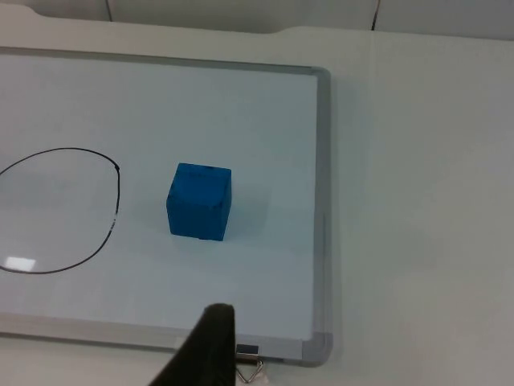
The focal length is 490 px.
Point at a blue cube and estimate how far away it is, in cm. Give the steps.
Pixel: (198, 201)
Edges: (193, 237), (203, 166)
Span in the image = √((203 - 193)² + (237 - 166)²) = 72 px
Real span ≈ 6.6 cm
Depth = focal length · real span / span in the image = 490 · 6.6 / 72 = 44.9 cm
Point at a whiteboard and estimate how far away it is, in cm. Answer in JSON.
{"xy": [84, 219], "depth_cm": 46.9}
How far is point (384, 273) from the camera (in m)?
0.436
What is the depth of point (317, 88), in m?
0.598
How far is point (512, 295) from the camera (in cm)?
42.2
